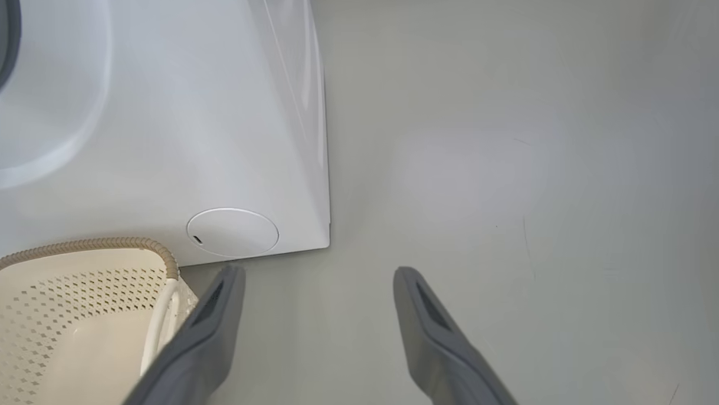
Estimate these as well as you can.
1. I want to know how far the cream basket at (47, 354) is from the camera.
0.416 meters
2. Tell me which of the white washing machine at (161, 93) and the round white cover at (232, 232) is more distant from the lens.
The round white cover
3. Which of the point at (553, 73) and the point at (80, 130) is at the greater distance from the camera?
The point at (553, 73)
